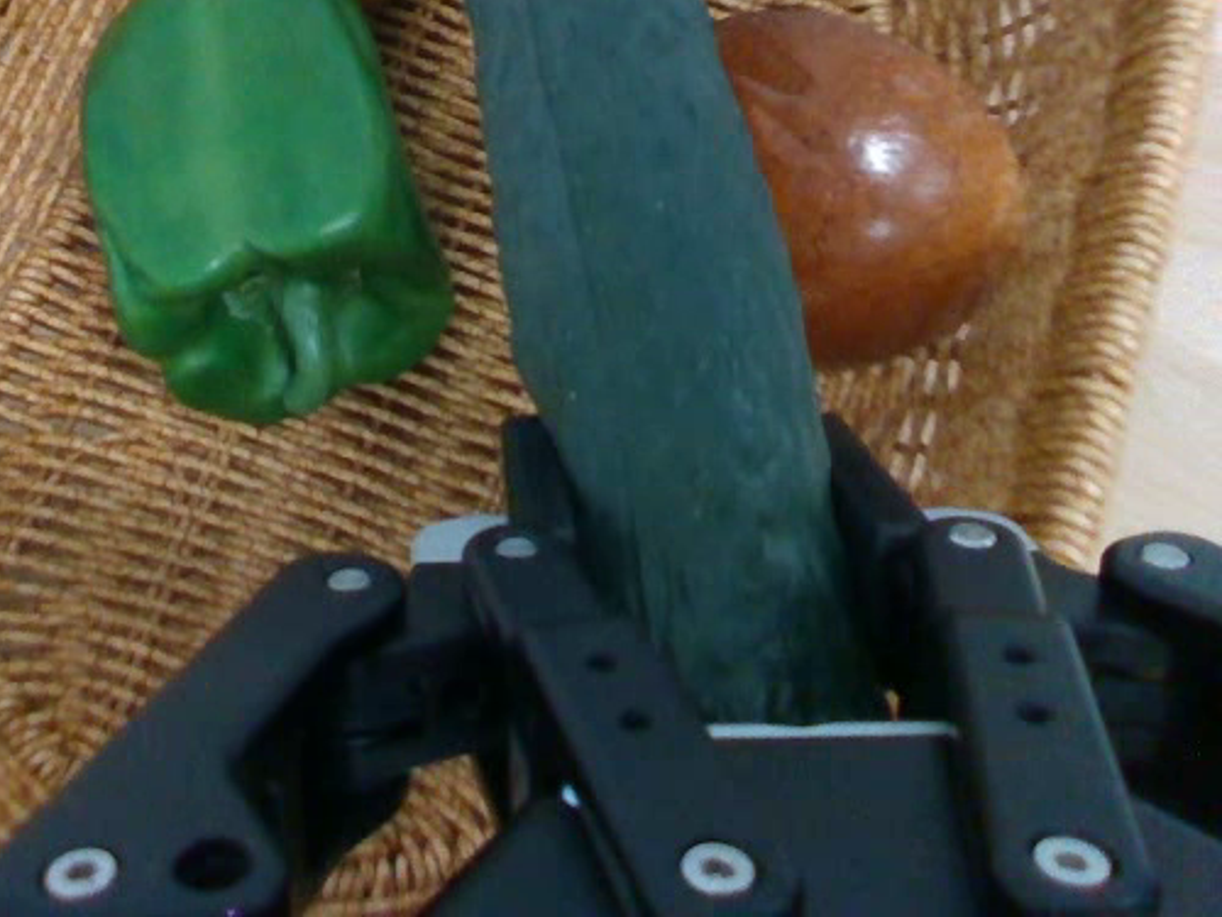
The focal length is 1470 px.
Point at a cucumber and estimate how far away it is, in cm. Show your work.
Pixel: (624, 211)
Edges: (502, 258), (768, 204)
Span in the image = sqrt((768 - 502)^2 + (258 - 204)^2) = 271 px
Real span: about 3.2 cm
Distance = focal length * real span / span in the image = 1470 * 3.2 / 271 = 17.4 cm
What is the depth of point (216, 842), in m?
0.102
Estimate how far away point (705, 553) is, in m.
0.156
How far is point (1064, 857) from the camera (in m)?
0.091
